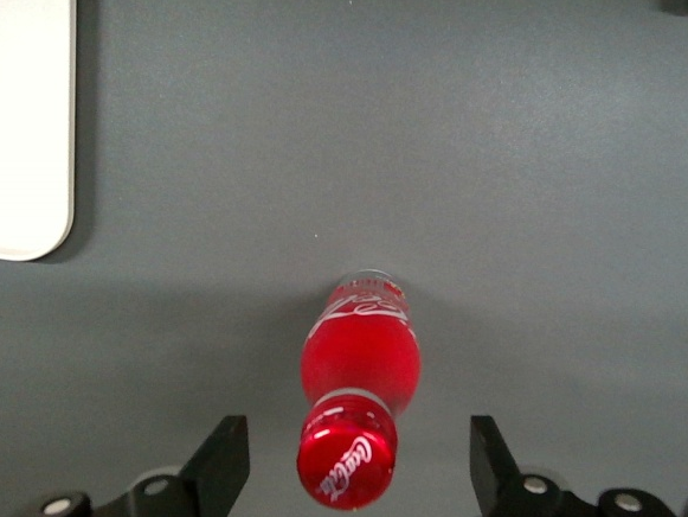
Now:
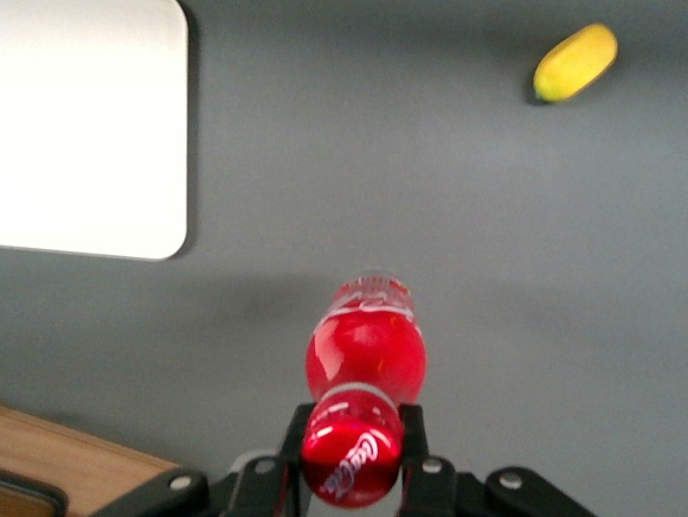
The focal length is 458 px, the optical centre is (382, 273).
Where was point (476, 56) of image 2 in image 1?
out of view
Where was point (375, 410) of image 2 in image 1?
moved
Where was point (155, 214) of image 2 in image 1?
[21, 184]
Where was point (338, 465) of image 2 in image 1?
moved
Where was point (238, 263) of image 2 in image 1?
[160, 274]
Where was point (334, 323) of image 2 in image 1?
moved
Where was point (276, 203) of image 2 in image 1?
[227, 172]
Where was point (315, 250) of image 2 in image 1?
[291, 255]
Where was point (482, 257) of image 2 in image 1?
[575, 275]
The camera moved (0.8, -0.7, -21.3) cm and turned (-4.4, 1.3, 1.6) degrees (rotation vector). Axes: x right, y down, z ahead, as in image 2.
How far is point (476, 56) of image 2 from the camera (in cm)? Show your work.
In image 1: out of view, so can't triangulate
Depth by eye ≈ 46.9 cm
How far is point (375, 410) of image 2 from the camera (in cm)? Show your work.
In image 1: it moved, so can't triangulate
Depth by eye ≈ 12.3 cm
